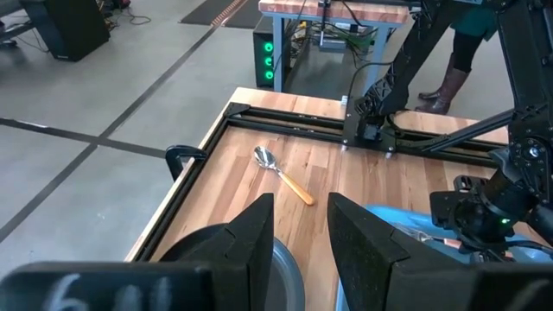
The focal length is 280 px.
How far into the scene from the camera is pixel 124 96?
7.865ft

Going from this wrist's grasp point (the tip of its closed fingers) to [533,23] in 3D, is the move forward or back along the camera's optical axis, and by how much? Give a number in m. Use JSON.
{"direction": "forward", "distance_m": 0.193}

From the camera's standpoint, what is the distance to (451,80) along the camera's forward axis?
194.0 cm

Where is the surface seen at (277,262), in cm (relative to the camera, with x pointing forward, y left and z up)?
(47.5, 0.2, -17.7)

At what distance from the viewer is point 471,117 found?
6.813 feet

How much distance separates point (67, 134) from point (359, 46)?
2531mm

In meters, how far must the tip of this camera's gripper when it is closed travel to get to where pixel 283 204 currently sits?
0.48

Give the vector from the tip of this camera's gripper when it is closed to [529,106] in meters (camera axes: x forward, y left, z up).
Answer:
(0.211, -0.280, 0.079)

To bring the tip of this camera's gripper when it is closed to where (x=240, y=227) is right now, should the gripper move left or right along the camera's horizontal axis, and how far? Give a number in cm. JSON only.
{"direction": "left", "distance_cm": 2.0}

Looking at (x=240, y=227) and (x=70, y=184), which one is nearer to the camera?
(x=240, y=227)

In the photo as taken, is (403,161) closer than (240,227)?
No

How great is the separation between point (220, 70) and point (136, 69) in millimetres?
838

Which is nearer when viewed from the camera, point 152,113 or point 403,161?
point 403,161

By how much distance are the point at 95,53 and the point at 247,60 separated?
166.0 cm

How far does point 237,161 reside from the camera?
67.1cm

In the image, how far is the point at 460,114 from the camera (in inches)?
82.54

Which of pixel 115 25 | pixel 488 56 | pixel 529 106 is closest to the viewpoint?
pixel 529 106

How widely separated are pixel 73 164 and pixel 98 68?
138.7 cm

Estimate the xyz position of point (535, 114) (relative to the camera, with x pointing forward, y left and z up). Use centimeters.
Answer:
(31.4, -29.1, 5.0)

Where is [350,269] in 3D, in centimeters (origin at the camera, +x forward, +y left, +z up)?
(8.3, -2.1, -3.3)

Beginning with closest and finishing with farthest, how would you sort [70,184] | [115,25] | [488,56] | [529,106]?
1. [529,106]
2. [70,184]
3. [488,56]
4. [115,25]

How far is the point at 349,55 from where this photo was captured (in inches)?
108.91

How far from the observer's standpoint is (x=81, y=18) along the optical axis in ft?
9.42

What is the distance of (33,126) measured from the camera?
6.909 ft

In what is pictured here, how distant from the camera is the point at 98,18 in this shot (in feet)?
10.02

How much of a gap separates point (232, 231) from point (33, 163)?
2.39m

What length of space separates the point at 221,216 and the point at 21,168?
199.6 centimetres
